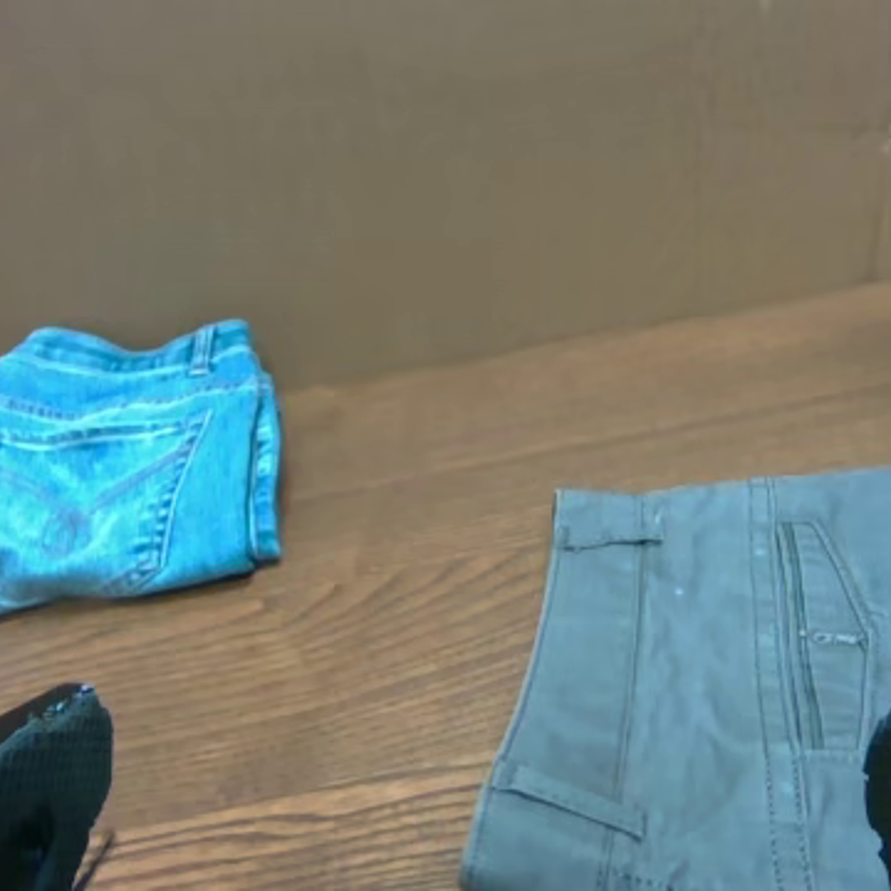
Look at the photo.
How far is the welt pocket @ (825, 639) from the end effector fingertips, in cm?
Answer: 27.0 cm
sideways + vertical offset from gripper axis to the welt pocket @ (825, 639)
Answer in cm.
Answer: right: 13.4 cm / down: 14.1 cm
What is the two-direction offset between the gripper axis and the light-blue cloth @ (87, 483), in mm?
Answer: left: 231 mm / down: 145 mm
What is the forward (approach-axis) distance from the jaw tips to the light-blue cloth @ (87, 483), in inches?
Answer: 12.8 in
